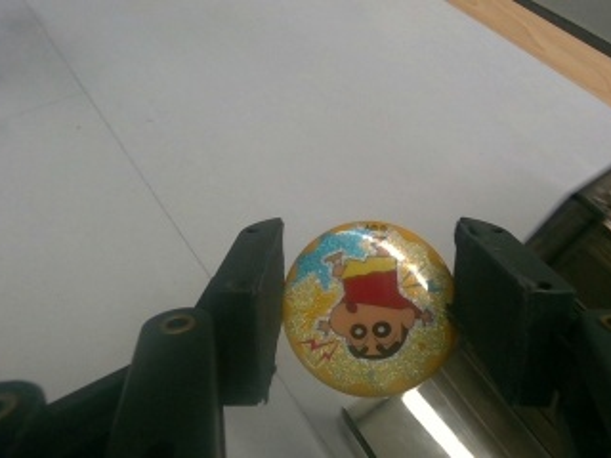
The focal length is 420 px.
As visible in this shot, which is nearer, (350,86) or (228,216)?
(228,216)

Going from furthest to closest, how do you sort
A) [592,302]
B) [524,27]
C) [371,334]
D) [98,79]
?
[524,27]
[98,79]
[592,302]
[371,334]

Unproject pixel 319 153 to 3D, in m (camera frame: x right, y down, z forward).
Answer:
(0.009, -0.046, 0.253)

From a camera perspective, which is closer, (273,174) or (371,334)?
(371,334)

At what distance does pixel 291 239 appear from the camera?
21.9cm

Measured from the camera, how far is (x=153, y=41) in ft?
1.013

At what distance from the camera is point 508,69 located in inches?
12.18

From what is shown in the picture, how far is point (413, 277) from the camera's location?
8.5 centimetres

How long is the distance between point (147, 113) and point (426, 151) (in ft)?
0.582

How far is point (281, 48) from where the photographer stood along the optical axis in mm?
311

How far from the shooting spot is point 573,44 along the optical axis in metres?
0.363

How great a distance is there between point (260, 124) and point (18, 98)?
153 mm

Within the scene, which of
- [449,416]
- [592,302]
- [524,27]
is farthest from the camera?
[524,27]

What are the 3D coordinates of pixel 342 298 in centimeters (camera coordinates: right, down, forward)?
(0.8, 1.4, 8.4)

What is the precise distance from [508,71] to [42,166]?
1.059 feet

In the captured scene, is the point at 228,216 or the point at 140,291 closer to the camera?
the point at 140,291

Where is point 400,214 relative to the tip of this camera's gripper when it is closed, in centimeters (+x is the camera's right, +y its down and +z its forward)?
(3.7, -1.4, 11.8)

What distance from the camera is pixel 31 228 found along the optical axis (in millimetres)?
220

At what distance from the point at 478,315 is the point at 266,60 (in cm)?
27.1

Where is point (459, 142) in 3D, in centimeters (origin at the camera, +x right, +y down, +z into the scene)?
(10.0, -5.7, 26.3)

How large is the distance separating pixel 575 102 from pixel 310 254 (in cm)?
30.1

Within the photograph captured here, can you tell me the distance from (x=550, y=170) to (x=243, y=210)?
0.192m

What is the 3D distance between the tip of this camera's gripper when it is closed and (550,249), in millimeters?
60

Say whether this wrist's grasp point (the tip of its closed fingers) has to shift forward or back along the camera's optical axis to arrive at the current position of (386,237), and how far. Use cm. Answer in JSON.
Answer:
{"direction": "back", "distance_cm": 2.2}

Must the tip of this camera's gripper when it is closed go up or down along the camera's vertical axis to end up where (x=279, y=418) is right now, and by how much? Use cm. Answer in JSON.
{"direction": "down", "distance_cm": 7.2}

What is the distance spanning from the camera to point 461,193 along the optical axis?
0.784 feet

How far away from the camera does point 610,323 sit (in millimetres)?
63
